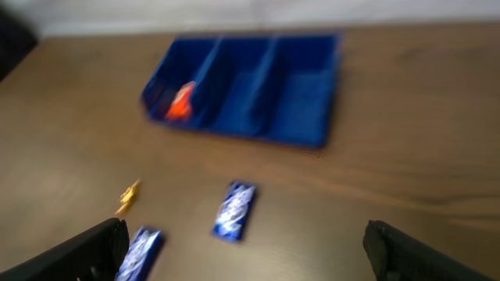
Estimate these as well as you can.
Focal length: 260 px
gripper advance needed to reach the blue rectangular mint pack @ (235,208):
18.5 cm
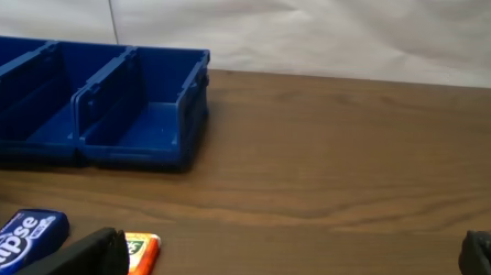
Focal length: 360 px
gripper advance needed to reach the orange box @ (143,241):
12.7 cm
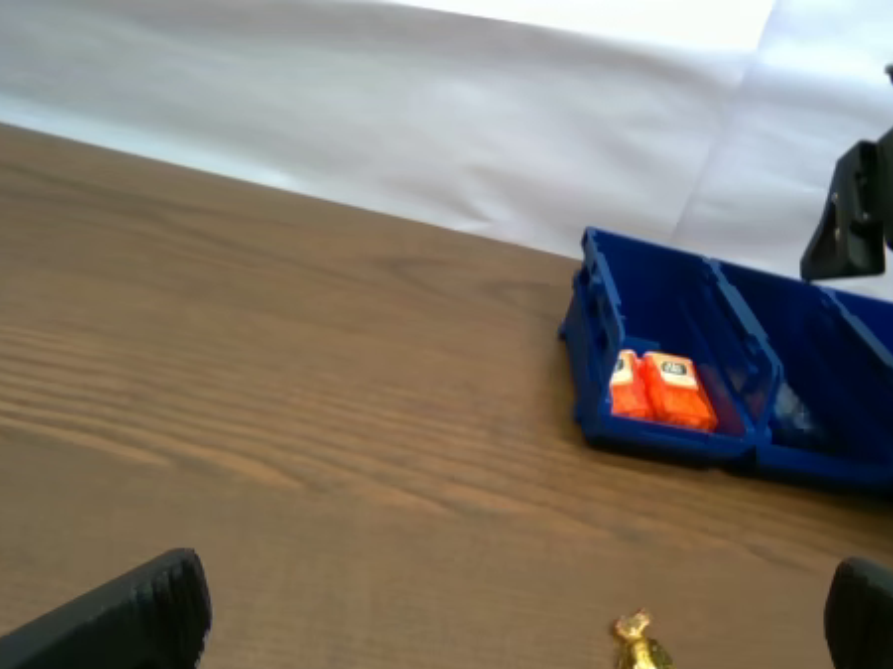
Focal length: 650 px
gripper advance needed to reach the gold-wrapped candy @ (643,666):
11.5 cm
